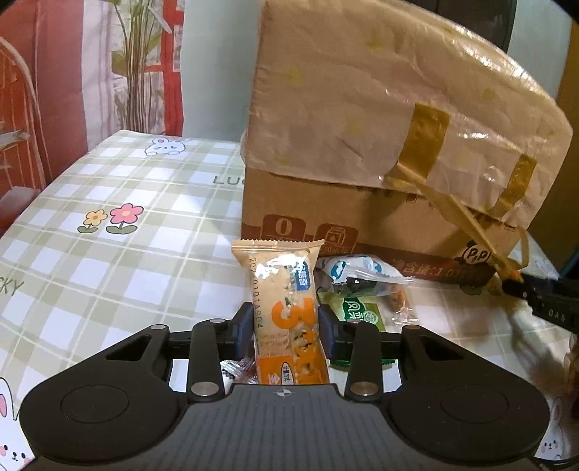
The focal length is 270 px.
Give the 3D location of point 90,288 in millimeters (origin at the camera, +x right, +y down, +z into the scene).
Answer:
(-171, 38, 191)

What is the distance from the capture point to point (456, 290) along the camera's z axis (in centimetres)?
25.4

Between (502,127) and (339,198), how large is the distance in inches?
5.71

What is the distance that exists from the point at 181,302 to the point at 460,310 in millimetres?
269

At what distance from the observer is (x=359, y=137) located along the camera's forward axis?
0.537ft

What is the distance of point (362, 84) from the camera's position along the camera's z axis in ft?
0.457

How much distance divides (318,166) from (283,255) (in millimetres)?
77

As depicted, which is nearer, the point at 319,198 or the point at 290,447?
the point at 290,447

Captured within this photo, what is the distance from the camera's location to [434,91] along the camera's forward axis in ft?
0.437

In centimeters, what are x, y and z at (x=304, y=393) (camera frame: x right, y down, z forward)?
(0.5, 3.6, 5.9)

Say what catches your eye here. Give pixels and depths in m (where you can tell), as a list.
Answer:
- red wrapper (242,370): 0.168 m
- big cardboard box (362,221): 0.211 m
- clear packet (400,304)
- green packet (358,312): 0.201 m
- checked tablecloth (109,254): 0.222 m

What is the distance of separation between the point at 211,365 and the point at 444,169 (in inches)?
7.63

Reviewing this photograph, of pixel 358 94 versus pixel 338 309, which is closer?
pixel 358 94

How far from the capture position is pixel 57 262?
0.659 feet

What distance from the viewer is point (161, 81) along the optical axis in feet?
1.813

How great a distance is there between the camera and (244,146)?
18.2cm

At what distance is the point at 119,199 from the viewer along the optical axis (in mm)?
284

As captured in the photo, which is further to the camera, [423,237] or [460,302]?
[460,302]
